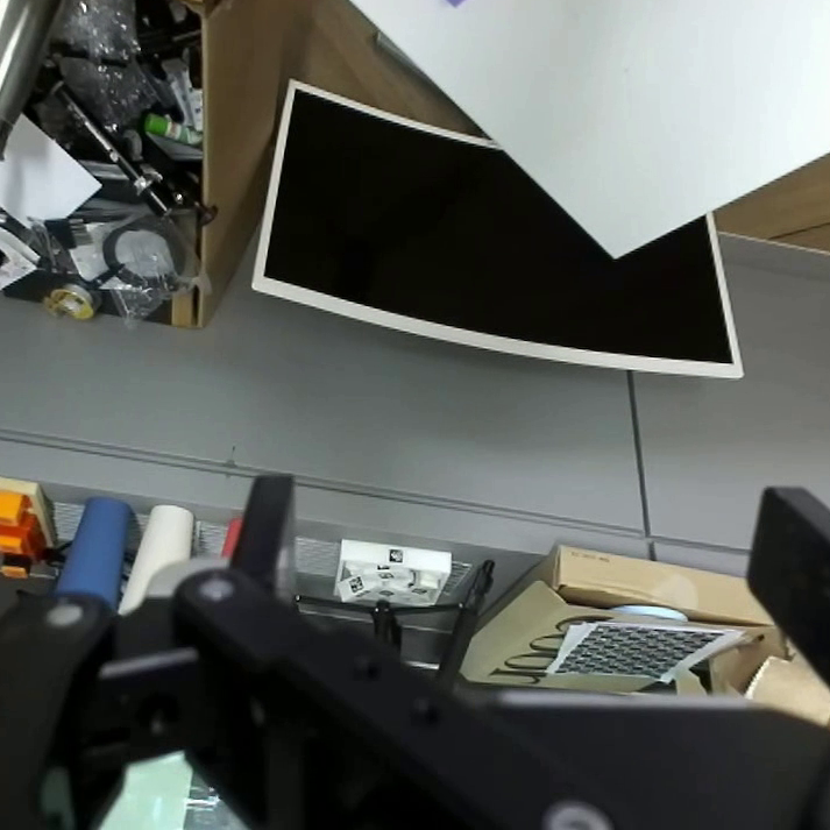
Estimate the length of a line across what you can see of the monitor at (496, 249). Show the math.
Actual span ≈ 73.0 cm
Edge pixels: (269, 183), (732, 319)
Apparent span = √((732 − 269)² + (319 − 183)²) = 483 px
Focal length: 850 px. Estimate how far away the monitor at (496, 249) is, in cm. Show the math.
Depth = focal length × actual span ÷ apparent span = 850 × 73.0 ÷ 483 = 128.5 cm
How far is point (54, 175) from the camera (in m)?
1.094
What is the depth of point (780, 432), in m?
1.440
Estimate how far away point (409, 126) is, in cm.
139.3
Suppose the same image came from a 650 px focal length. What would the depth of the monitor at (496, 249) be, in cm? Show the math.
Depth = focal length × actual span ÷ apparent span = 650 × 73.0 ÷ 483 = 98.2 cm
